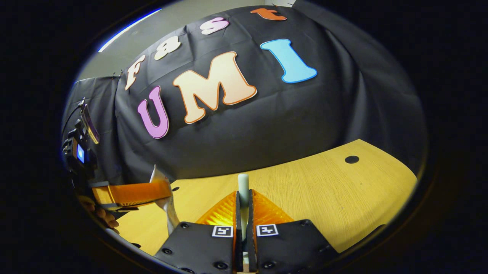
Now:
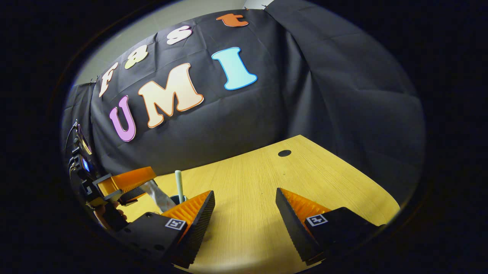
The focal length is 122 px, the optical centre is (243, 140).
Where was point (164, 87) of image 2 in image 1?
[206, 77]
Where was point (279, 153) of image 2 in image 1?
[346, 160]
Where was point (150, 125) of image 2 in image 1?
[188, 120]
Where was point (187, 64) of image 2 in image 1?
[233, 52]
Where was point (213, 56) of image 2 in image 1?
[262, 46]
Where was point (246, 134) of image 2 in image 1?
[306, 135]
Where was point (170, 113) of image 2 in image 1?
[214, 107]
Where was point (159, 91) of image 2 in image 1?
[199, 80]
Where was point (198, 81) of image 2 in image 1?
[248, 71]
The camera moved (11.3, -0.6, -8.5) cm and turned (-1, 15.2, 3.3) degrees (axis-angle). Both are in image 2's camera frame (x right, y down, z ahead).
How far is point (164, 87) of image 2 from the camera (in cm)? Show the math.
In image 1: (206, 77)
Lens distortion: too large to triangulate
Estimated depth ≈ 50.0 cm
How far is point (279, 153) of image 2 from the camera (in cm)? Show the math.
In image 1: (346, 160)
Lens distortion: too large to triangulate
Estimated depth ≈ 43.4 cm
